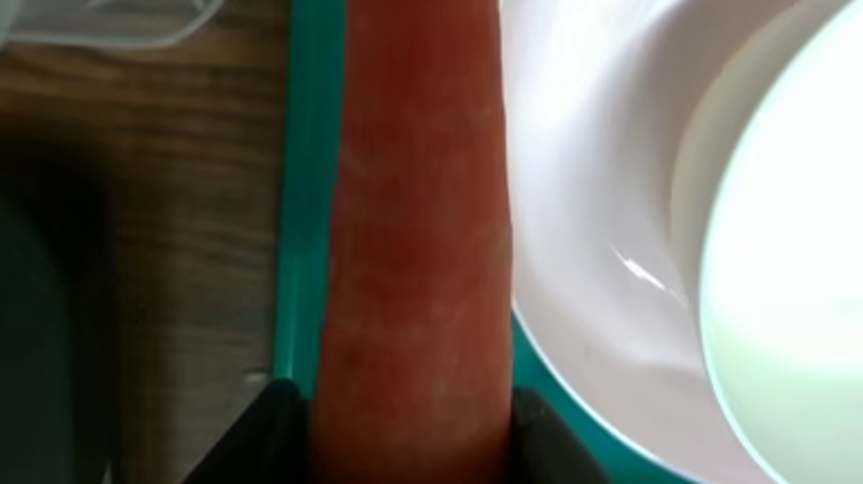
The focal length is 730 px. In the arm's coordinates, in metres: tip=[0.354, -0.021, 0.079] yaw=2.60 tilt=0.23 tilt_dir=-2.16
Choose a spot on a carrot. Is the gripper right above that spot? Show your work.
Carrot: pixel (409, 429)
Going straight down, the gripper lands at: (396, 417)
Offset right in the picture ≈ 0.001 m
Offset up in the picture ≈ 0.012 m
Picture right, in the arm's axes = (cos(yaw), sin(yaw)) = (cos(2.60), sin(2.60)) = (-0.857, 0.516)
Picture up, in the arm's axes = (-sin(yaw), cos(yaw)) = (-0.516, -0.857)
Move = offset right · picture right + offset up · picture up = 0.001 · (-0.857, 0.516) + 0.012 · (-0.516, -0.857) = (-0.007, -0.010) m
Goal = tip + move = (0.354, -0.021) + (-0.007, -0.010) = (0.347, -0.031) m
Distance to move = √((-0.007)² + (-0.010)²) = 0.012 m
Lined up (within 0.02 m)? 0.012 < 0.02, so yes
